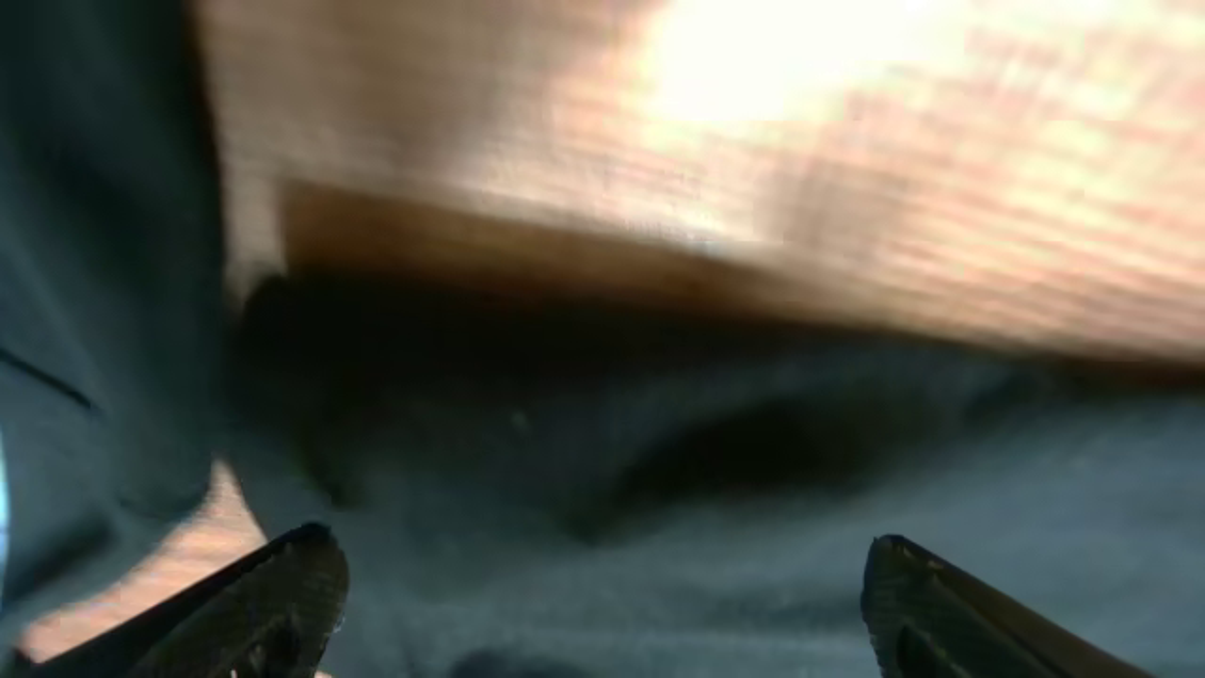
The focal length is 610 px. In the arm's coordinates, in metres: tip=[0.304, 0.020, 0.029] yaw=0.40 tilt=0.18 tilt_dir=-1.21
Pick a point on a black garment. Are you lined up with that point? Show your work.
Black garment: at (110, 226)
Spot straight below the gripper: (601, 406)
Error right in the image ≈ -0.080 m
Error up in the image ≈ 0.040 m
Image right, in the arm's axes = (cos(yaw), sin(yaw)) = (cos(0.40), sin(0.40)) = (0.921, 0.389)
Image up, in the arm's axes = (-sin(yaw), cos(yaw)) = (-0.389, 0.921)
Move = error right * image right + error up * image up = -0.080 * (0.921, 0.389) + 0.040 * (-0.389, 0.921) = (-0.089, 0.006) m
New position = tip + move = (0.304, 0.020) + (-0.089, 0.006) = (0.215, 0.026) m
Length of the move = sqrt((-0.089)^2 + 0.006^2) = 0.089 m
Lined up (within 0.02 m)? 0.089 >= 0.02, so no
